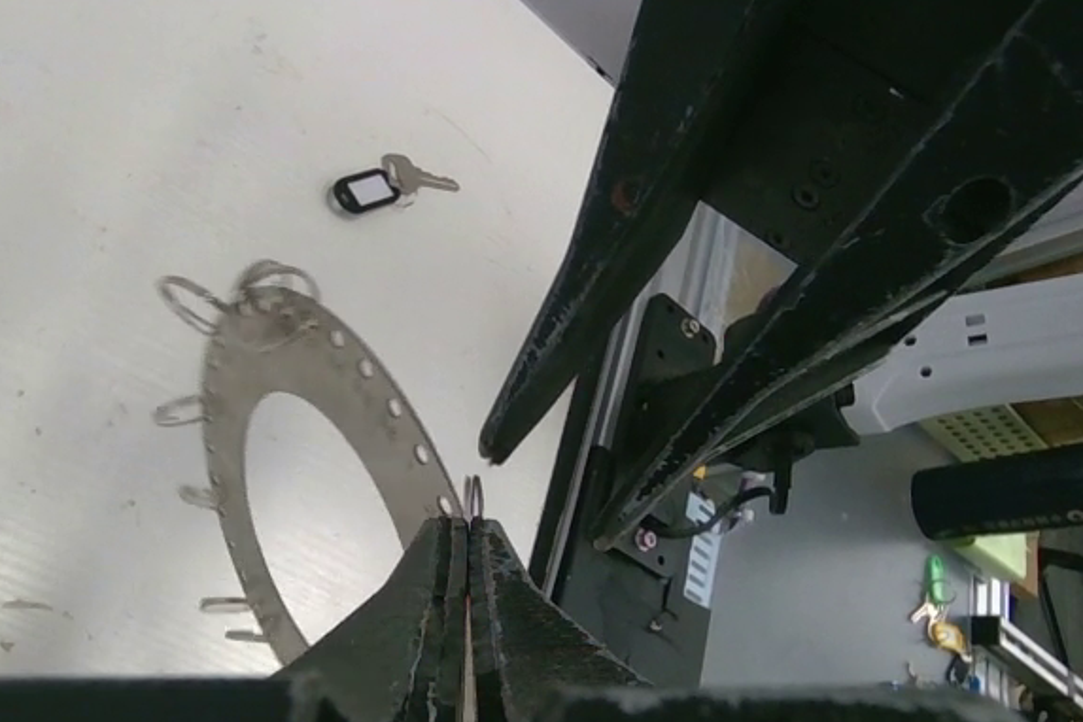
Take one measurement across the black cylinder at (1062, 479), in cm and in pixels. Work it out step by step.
Physical span ≈ 6.7 cm
Edge pixels: (1058, 448), (1069, 526)
Apparent span = √((1069 − 1058)² + (526 − 448)²) = 79 px
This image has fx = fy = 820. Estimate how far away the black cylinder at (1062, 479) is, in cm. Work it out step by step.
Depth = focal length × physical span / apparent span = 820 × 6.7 / 79 = 69.5 cm
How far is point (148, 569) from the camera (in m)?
0.352
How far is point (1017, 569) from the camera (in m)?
0.819
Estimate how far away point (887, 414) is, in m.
0.439
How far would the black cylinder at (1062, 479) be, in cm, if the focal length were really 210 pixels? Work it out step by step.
Depth = focal length × physical span / apparent span = 210 × 6.7 / 79 = 17.8 cm
